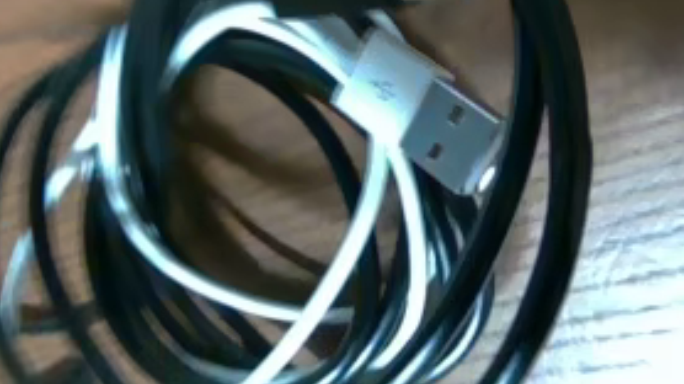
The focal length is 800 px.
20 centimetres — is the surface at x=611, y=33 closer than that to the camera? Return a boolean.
true
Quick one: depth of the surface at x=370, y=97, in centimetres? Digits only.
13.7
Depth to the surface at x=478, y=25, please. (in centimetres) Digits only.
14.2
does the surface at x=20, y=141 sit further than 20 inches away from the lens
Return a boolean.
false
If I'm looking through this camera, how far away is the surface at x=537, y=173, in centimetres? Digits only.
14.2
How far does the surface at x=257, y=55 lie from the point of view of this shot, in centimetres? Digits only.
15.0
